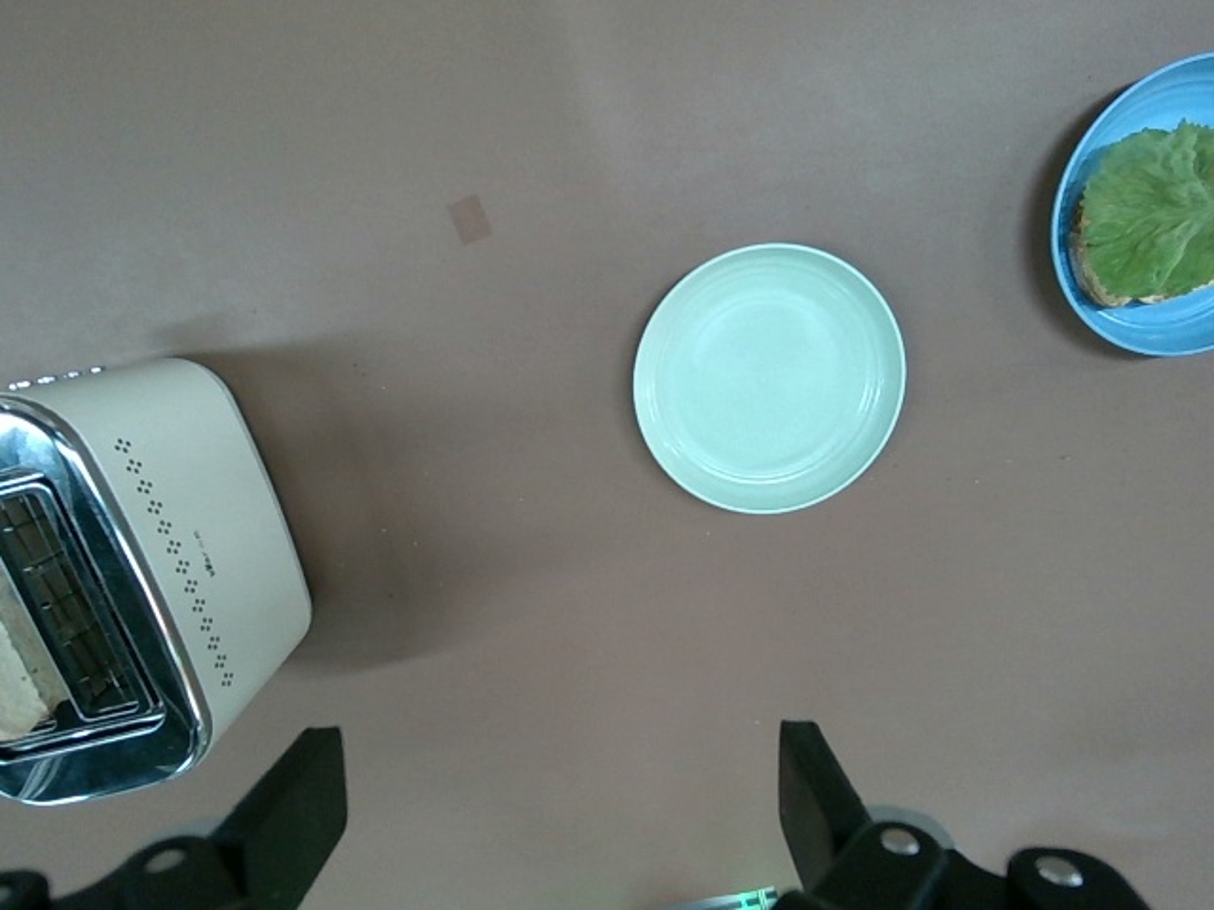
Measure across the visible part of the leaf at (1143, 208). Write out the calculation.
Actual size ~ 11.3 cm
Edge pixels: (1143, 131), (1143, 300)
Size in the image = 300 - 131 = 169 px
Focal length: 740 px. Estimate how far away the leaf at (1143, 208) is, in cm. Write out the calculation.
Distance = focal length * actual size / size in the image = 740 * 11.3 / 169 = 49.5 cm
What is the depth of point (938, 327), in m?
0.546
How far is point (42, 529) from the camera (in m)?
0.405
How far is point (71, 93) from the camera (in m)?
0.508
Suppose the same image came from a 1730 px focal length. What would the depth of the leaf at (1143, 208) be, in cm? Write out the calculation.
Distance = focal length * actual size / size in the image = 1730 * 11.3 / 169 = 115.7 cm
